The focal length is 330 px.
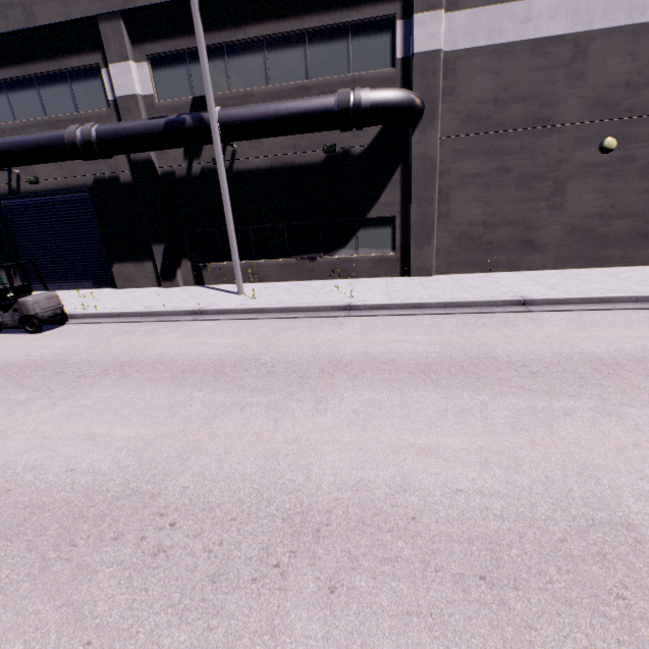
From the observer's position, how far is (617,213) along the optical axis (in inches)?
460

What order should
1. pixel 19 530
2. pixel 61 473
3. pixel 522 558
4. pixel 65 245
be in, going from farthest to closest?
pixel 65 245
pixel 61 473
pixel 19 530
pixel 522 558

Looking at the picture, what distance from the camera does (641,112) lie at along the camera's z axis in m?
10.7

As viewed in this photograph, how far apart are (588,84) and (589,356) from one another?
32.8ft

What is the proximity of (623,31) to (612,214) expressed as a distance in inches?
215

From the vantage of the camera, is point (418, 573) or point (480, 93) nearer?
point (418, 573)

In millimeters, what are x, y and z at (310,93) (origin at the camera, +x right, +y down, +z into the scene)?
(-512, -8321, 11749)

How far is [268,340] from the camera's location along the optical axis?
27.7ft

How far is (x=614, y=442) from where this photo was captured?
164 inches

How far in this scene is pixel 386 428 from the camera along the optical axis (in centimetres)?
476

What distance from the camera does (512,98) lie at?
1100 centimetres

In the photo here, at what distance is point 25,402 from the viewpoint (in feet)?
20.5

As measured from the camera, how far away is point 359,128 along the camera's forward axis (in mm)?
10959

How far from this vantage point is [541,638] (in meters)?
2.38

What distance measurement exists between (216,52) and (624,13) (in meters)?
13.2

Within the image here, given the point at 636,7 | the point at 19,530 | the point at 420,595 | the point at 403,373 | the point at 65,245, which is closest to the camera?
the point at 420,595

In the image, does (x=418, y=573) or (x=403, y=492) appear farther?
(x=403, y=492)

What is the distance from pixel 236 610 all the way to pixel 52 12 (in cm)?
1871

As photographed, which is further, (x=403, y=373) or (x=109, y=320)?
(x=109, y=320)

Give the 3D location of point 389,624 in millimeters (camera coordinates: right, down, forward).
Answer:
(507, 2328, 2530)

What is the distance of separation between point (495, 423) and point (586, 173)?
1161 cm

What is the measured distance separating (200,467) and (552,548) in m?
3.95

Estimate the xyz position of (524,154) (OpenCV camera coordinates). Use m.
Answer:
(7.02, -5.98, 11.48)
